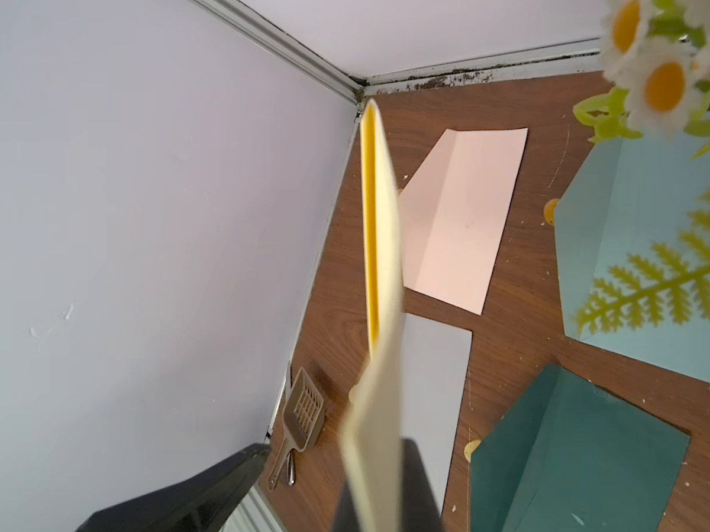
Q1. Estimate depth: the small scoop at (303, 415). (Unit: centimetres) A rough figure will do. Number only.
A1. 67

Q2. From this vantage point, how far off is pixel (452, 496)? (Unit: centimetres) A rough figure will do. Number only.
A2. 46

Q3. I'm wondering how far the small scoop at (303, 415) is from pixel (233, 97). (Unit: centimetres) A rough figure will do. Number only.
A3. 51

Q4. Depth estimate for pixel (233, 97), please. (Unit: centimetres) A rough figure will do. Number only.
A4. 65

